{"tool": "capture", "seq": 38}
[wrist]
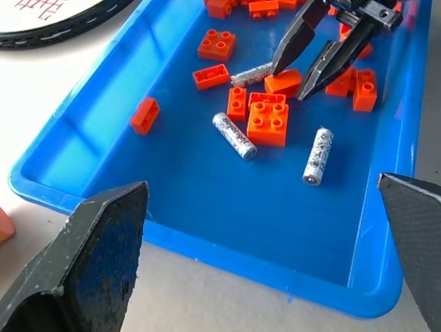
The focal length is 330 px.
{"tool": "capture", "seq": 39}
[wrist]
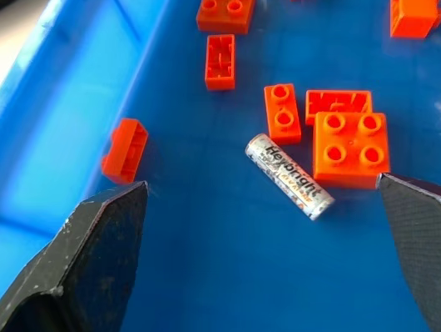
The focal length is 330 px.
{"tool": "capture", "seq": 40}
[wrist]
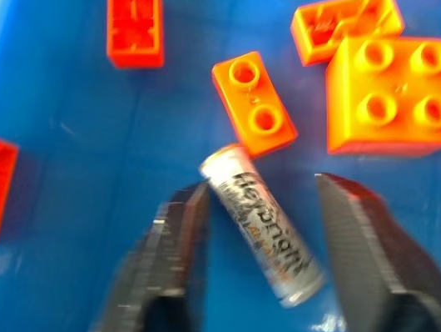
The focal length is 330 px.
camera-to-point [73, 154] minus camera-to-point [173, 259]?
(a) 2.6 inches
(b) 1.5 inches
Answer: b
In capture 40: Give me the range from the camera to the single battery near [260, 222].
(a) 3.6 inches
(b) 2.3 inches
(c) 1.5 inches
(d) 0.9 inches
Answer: a
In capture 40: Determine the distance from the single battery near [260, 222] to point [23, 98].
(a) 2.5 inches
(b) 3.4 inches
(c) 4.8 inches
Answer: b
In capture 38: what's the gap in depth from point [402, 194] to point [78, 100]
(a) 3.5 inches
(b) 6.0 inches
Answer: b
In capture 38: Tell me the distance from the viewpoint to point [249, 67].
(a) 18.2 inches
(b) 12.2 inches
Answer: b
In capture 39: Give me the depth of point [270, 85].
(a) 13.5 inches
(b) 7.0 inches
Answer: b
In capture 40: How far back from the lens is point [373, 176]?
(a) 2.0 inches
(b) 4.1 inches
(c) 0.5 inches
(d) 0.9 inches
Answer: b
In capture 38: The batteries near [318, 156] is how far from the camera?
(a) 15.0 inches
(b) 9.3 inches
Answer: b
